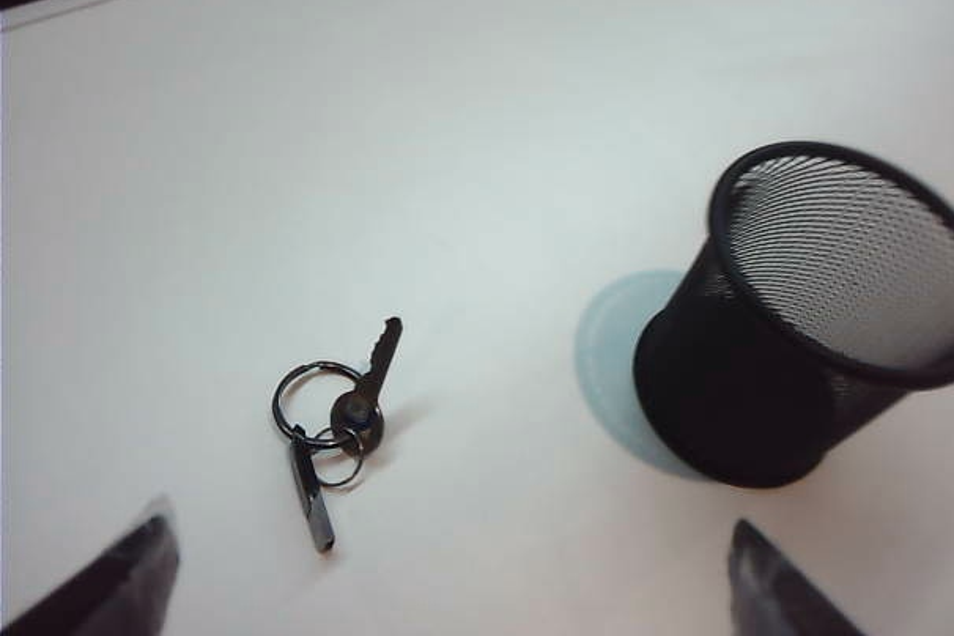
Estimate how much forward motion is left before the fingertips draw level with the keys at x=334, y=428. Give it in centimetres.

Moving straight along its axis, the tool tip reaches the level of the keys at x=334, y=428 after 12.8 cm.

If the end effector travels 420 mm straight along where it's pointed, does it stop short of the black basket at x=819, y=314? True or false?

false

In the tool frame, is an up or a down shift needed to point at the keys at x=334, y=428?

In gripper coordinates, pointing straight at the keys at x=334, y=428 requires the gripper to move down.

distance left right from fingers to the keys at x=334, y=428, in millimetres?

With respect to the gripper tips, the lateral displacement of the keys at x=334, y=428 is 57 mm to the left.

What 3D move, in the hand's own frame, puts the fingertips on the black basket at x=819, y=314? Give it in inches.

The hand-frame displacement from the fingertips to the black basket at x=819, y=314 is 4.9 in to the right, 2.9 in down and 6.6 in forward.

